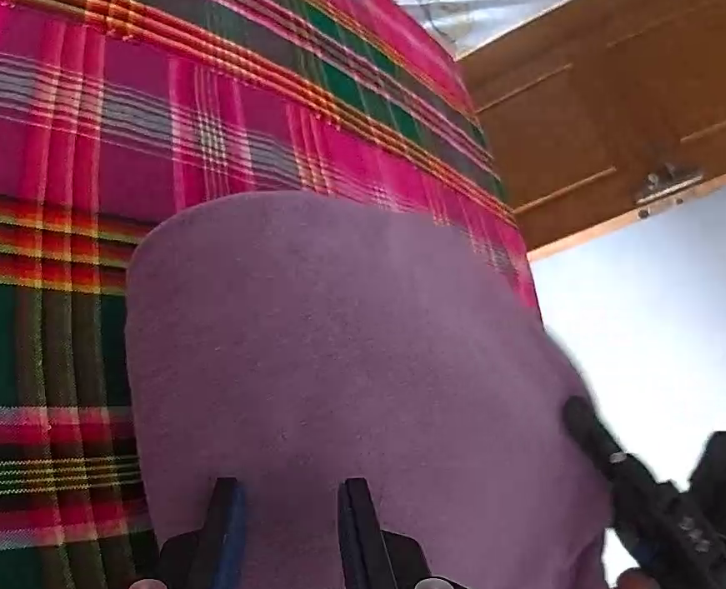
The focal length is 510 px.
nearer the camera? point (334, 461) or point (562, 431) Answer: Point (334, 461).
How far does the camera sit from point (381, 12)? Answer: 493 mm.
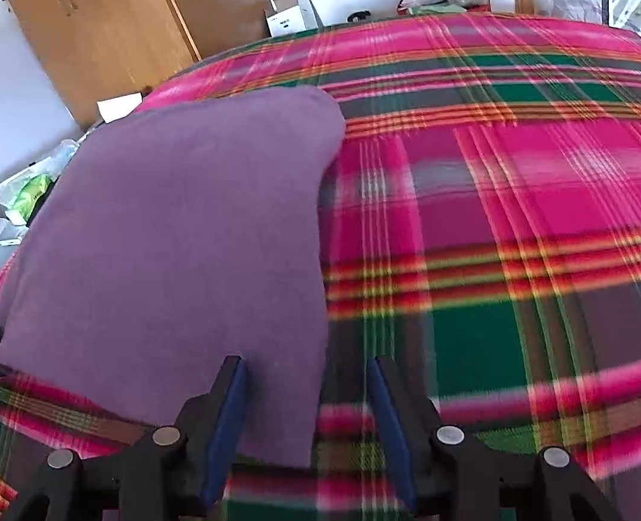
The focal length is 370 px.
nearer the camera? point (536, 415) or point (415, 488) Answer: Point (415, 488).
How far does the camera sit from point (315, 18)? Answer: 1206 mm.
